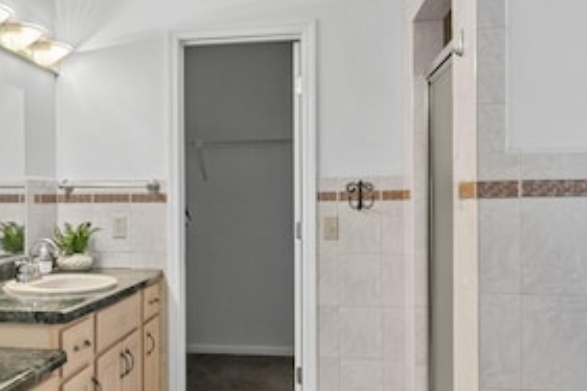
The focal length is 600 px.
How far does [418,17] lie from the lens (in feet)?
8.89

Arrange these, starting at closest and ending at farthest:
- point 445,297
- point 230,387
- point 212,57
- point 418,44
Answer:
point 445,297 < point 418,44 < point 230,387 < point 212,57

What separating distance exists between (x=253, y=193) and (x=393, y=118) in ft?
6.47

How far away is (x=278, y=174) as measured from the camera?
469cm

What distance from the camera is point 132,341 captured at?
250cm

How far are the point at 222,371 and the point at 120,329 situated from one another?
2.00 meters

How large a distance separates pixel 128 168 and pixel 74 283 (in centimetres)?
74

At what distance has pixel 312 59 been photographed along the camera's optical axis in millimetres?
2946

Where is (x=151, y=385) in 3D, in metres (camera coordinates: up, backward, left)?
(-0.89, -2.73, 0.68)

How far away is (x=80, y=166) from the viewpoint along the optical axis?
9.88 ft

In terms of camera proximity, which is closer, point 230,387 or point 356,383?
point 356,383

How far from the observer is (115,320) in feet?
7.54

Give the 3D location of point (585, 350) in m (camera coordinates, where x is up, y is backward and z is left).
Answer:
(-0.43, -1.77, -0.79)

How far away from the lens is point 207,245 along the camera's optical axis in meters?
4.73

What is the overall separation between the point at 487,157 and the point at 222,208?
3.17m

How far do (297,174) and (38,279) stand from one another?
1.32 meters

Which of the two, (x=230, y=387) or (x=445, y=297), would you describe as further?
(x=230, y=387)

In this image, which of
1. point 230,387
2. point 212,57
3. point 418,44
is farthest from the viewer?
point 212,57

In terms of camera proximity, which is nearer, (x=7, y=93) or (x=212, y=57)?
(x=7, y=93)

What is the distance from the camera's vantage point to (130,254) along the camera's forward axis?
9.70ft

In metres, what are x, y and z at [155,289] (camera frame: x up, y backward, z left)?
(-0.46, -2.84, 0.68)

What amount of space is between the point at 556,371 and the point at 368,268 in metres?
1.22

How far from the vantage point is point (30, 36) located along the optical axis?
260 centimetres
